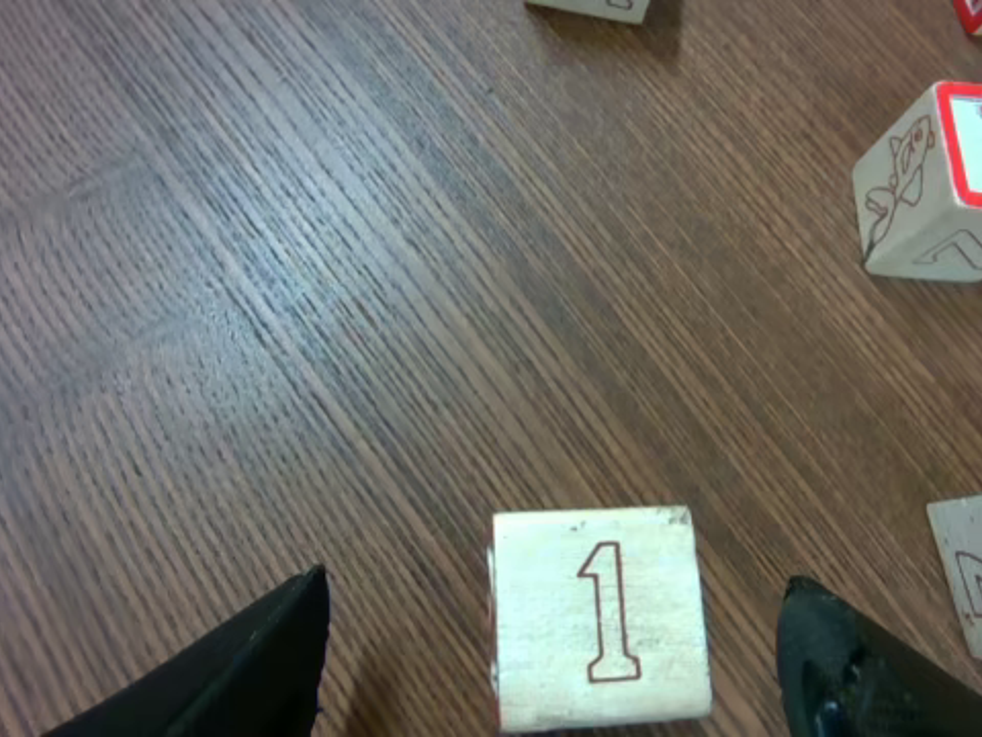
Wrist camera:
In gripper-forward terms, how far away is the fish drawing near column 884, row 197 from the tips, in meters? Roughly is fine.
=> 0.08
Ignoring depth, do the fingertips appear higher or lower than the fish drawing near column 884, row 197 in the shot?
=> lower
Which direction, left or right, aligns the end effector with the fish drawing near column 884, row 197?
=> right
